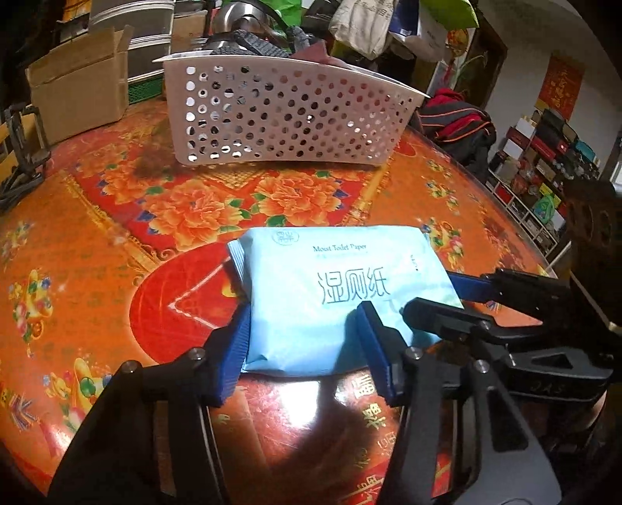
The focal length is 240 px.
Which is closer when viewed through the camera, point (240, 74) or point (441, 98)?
point (240, 74)

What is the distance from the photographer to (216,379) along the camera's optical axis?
66 millimetres

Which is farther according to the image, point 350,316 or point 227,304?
point 227,304

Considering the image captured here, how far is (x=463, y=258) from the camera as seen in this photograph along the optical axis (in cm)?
22.1

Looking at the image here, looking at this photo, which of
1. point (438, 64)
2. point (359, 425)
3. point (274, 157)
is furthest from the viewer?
point (438, 64)

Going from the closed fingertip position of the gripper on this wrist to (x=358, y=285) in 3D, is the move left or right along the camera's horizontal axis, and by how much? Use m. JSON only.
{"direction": "right", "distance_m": 0.031}

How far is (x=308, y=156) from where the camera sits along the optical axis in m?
0.258

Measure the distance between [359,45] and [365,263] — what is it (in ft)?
3.070

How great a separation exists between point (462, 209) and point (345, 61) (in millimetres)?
1003

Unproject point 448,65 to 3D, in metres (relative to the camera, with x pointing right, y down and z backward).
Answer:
(1.386, -1.744, -1.476)

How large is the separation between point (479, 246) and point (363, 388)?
0.240 metres

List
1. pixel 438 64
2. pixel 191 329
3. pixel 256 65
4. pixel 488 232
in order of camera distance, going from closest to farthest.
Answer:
pixel 191 329 → pixel 256 65 → pixel 488 232 → pixel 438 64

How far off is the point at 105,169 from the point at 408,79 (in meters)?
1.229

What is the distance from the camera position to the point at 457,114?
65.8 cm

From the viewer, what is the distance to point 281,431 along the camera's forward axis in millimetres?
98

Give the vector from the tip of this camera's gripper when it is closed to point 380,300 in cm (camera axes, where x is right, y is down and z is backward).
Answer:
(4.4, -0.4, 0.0)

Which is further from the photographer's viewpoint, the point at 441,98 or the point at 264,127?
the point at 441,98

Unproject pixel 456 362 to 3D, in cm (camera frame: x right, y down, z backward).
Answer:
(11.6, 8.8, -14.0)

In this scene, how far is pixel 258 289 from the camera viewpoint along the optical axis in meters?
0.120

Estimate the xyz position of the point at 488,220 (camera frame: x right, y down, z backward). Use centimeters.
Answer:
(29.5, -4.1, -30.1)

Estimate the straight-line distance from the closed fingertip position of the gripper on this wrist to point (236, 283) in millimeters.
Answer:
53

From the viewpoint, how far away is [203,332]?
12.8 cm

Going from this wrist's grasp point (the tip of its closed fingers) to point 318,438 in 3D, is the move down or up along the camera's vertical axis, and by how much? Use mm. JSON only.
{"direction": "down", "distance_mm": 69}

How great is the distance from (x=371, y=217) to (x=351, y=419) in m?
0.183

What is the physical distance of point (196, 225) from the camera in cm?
18.3

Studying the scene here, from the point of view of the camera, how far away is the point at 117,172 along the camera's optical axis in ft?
0.689

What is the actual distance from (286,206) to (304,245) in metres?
0.088
